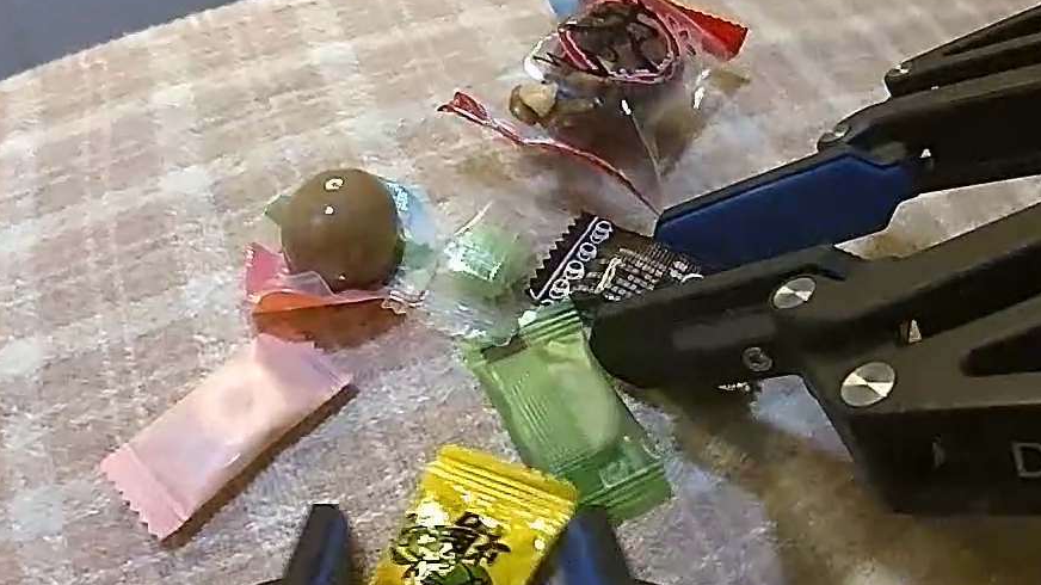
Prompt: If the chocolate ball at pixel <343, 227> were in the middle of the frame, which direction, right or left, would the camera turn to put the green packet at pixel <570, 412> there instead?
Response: right

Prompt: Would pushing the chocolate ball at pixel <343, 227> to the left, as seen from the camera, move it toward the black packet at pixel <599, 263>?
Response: no

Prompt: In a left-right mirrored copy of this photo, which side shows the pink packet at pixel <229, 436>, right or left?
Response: right

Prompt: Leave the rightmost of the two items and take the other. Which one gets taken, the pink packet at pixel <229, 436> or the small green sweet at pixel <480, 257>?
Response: the pink packet

